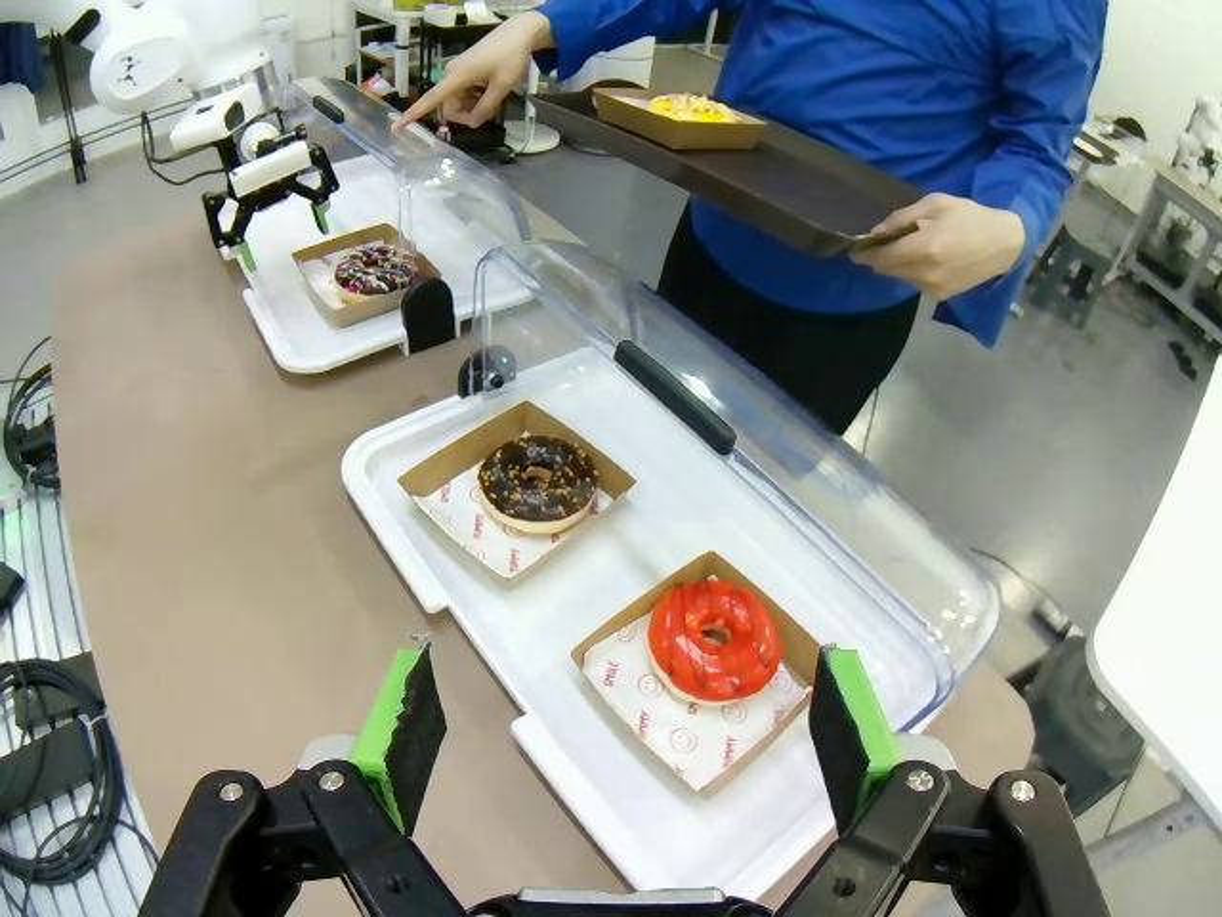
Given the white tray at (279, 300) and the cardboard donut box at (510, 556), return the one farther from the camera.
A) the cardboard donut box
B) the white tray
B
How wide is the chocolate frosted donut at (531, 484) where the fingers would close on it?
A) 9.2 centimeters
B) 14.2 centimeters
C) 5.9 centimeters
A
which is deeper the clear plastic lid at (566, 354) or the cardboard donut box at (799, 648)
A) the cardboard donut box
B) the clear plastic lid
B
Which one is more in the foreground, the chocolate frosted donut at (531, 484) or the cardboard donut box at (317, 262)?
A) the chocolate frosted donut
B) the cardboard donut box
A
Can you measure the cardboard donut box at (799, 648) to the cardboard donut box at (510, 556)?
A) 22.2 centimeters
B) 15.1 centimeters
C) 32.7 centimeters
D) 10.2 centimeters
A
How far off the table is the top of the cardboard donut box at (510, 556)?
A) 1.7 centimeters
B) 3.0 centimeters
B
